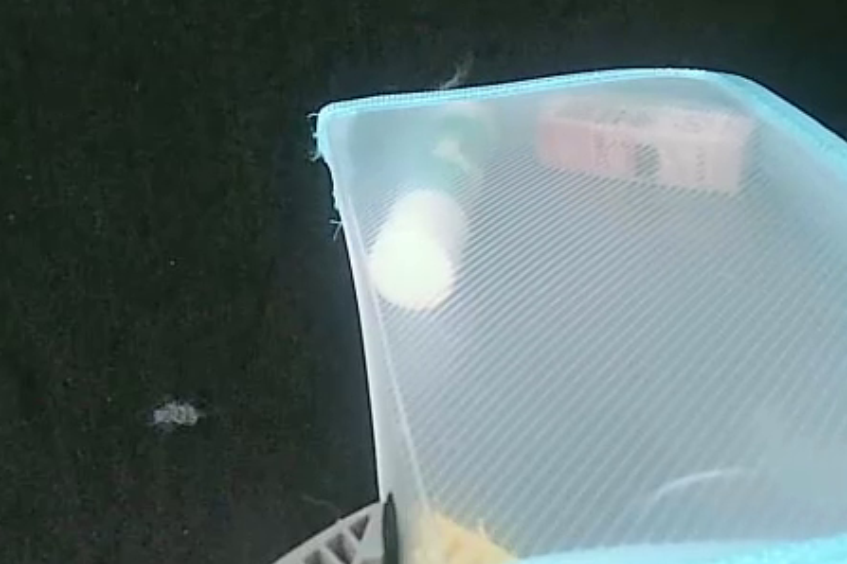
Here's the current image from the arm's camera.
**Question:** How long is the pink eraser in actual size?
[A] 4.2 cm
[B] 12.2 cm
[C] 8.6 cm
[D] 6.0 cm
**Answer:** D

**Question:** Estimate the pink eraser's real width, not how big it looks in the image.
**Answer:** 2.1 cm

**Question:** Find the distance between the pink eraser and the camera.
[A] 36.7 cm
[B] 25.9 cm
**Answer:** B

